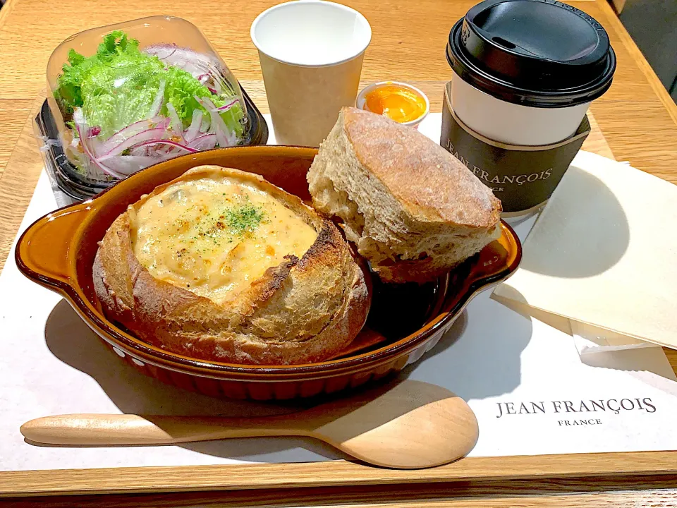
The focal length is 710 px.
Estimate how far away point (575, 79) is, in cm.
34.1
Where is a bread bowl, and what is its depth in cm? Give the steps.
Location: (230, 271)
Edge pixels: (101, 244), (367, 301)
Size in the image = sqrt((367 - 101)^2 + (301 - 244)^2) = 272 px
Physical size ≈ 11.8 cm
Distance from the camera = focal length * physical size / size in the image = 710 * 11.8 / 272 = 30.8 cm
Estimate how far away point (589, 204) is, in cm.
40.5
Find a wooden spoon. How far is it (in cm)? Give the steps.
Location: (335, 422)
Edge pixels: (21, 429), (476, 425)
Size in the image = sqrt((476 - 21)^2 + (429 - 425)^2) = 455 px
Physical size ≈ 19.5 cm
Distance from the camera = focal length * physical size / size in the image = 710 * 19.5 / 455 = 30.4 cm
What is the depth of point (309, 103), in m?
0.424
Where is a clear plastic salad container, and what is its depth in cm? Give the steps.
Location: (139, 103)
Edge pixels: (35, 126), (236, 80)
Size in the image = sqrt((236 - 35)^2 + (126 - 80)^2) = 206 px
Physical size ≈ 11.8 cm
Distance from the camera = focal length * physical size / size in the image = 710 * 11.8 / 206 = 40.7 cm
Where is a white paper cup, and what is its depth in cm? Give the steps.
Location: (513, 118)
Edge pixels: (451, 104), (575, 130)
Size in the image = sqrt((575 - 451)^2 + (130 - 104)^2) = 127 px
Physical size ≈ 6.6 cm
Distance from the camera = focal length * physical size / size in the image = 710 * 6.6 / 127 = 36.9 cm
